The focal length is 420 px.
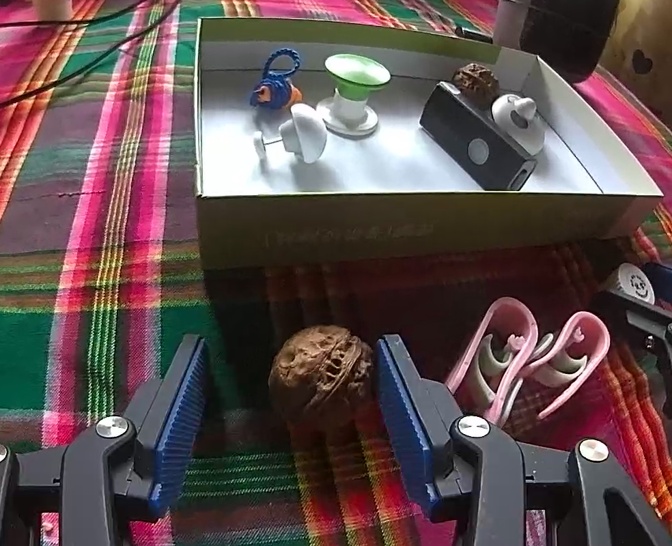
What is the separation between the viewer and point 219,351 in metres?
0.13

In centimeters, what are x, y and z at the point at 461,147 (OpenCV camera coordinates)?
(6.5, -6.2, 20.2)

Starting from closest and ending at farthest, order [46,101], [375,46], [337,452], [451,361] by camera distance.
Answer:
1. [337,452]
2. [451,361]
3. [46,101]
4. [375,46]

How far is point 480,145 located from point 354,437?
14.8 cm

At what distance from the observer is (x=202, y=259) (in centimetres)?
13.4

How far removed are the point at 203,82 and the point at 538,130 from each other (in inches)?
7.81

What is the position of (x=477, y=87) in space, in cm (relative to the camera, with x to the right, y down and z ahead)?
(8.7, -10.8, 22.5)

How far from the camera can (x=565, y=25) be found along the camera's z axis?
0.28m

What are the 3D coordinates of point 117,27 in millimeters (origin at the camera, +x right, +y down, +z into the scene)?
(-160, -182, 243)

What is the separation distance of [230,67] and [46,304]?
0.17 m

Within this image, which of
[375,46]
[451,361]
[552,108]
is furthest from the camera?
[552,108]

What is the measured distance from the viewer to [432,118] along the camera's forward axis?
0.21 meters

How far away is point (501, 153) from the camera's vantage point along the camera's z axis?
0.601 ft

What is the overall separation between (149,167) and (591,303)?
0.21 m

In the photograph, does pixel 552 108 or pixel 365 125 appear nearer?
pixel 365 125

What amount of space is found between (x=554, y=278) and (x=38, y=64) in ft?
1.07

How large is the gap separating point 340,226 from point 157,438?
0.282 feet

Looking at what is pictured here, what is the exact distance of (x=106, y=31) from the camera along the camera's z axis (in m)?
0.24

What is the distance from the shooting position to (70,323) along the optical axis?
0.391ft

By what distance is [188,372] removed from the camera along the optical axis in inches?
3.87

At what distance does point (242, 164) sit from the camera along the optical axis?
17.3 centimetres

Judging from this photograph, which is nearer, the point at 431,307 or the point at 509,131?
the point at 431,307

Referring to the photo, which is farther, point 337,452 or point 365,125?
point 365,125
